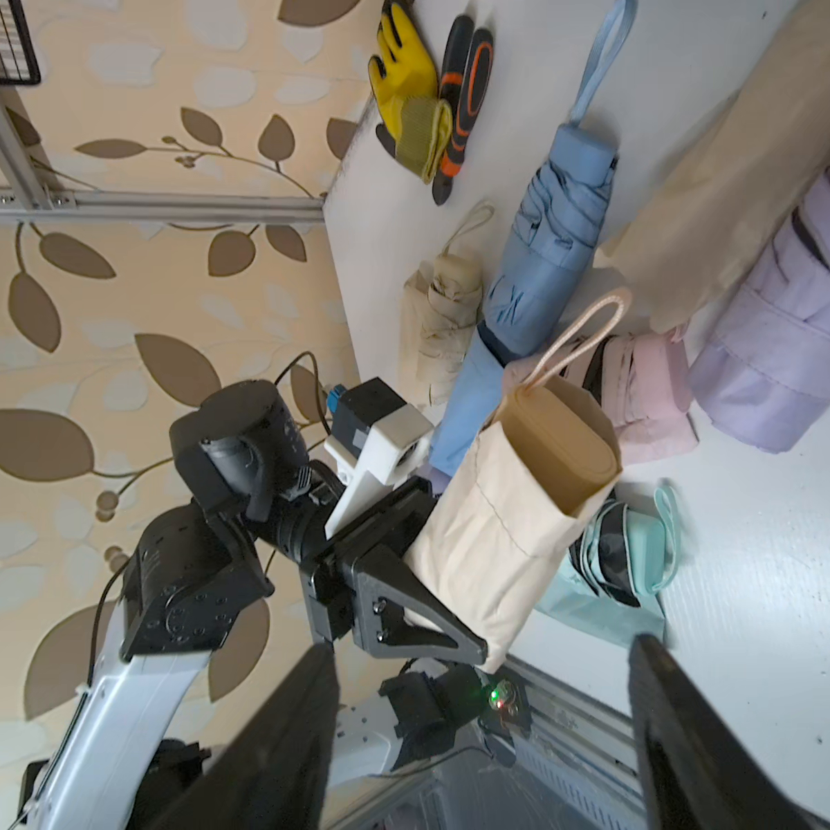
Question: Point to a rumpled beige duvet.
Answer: not in frame

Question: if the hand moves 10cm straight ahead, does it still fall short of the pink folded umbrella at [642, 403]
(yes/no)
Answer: yes

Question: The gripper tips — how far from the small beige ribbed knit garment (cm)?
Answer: no small beige ribbed knit garment visible

